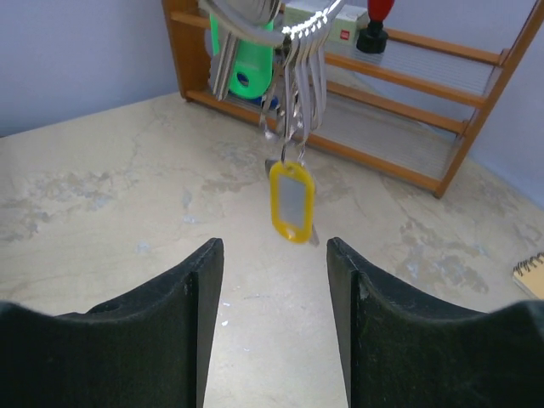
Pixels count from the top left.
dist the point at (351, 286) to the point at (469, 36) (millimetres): 567
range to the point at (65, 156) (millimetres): 534
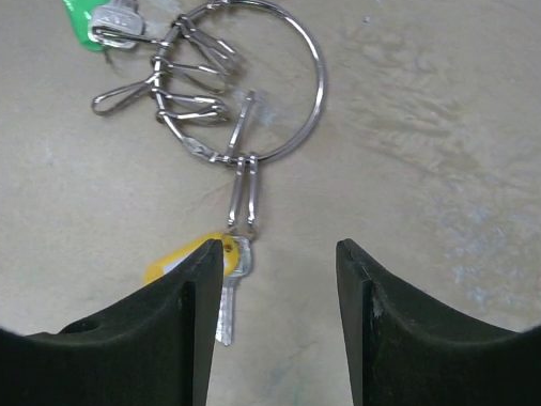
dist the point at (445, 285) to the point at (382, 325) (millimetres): 140
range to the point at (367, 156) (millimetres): 209
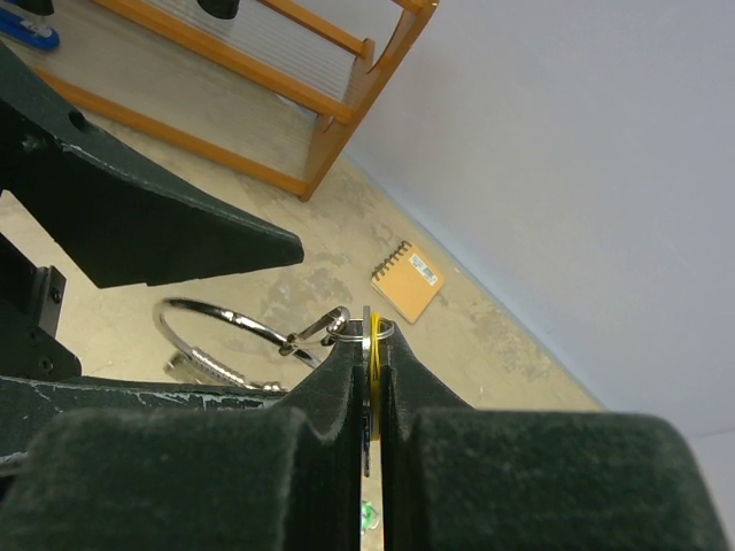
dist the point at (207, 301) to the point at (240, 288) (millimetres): 40
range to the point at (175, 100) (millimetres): 571
